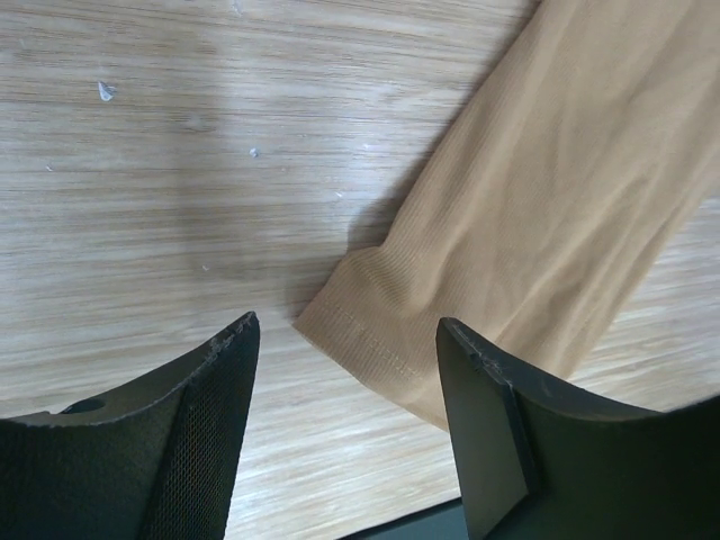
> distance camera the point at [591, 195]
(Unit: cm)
Around 21.5 centimetres
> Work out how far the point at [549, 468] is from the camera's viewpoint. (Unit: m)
Around 0.067 metres
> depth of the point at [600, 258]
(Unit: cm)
Around 23.3 centimetres
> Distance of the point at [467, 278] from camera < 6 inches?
No
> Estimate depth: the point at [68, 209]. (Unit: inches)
Around 5.2 inches
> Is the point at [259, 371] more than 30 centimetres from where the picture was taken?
No
